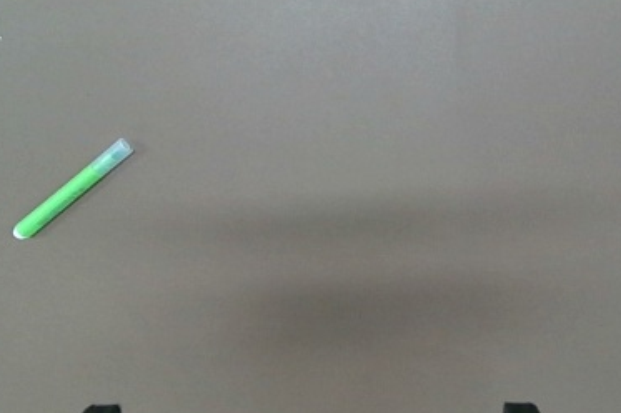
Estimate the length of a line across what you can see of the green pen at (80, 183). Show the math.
True size ~ 13.4 cm
Edges: (16, 237), (129, 143)
Size in the image = sqrt((129 - 16)**2 + (237 - 143)**2) = 147 px
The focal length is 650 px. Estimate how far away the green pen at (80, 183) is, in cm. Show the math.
Depth = focal length * true size / size in the image = 650 * 13.4 / 147 = 59.3 cm
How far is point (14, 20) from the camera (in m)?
0.55
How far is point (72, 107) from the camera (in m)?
0.56
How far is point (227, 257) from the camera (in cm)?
57.3
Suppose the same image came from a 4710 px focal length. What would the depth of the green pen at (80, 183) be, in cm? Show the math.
Depth = focal length * true size / size in the image = 4710 * 13.4 / 147 = 429.3 cm
